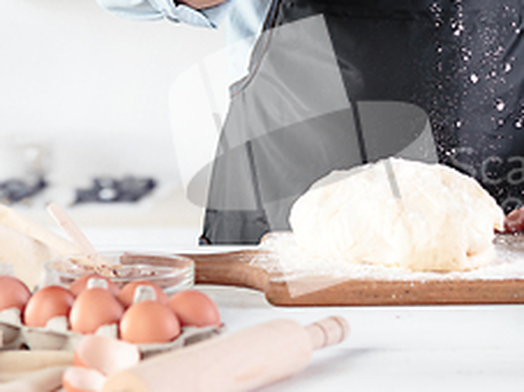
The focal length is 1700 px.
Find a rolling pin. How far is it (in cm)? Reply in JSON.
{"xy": [199, 377], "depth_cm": 120.3}
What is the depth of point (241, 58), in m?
1.89
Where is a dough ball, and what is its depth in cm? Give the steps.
Pixel: (402, 220)
Opposite edges: (292, 213), (502, 222)
Size in pixels = √((502 - 292)² + (222 - 213)²) = 210 px
Actual size ≈ 19.6 cm
Depth = focal length · actual size / size in pixels = 1700 · 19.6 / 210 = 158.7 cm
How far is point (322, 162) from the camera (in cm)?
185.9
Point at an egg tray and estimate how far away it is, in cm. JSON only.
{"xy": [72, 340], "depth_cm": 129.5}
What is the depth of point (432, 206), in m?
1.57
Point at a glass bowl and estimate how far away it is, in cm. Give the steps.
Pixel: (128, 268)
Opposite edges: (49, 266), (192, 270)
Size in pixels = √((192 - 49)² + (270 - 266)²) = 143 px
Actual size ≈ 12.4 cm
Depth = focal length · actual size / size in pixels = 1700 · 12.4 / 143 = 147.4 cm
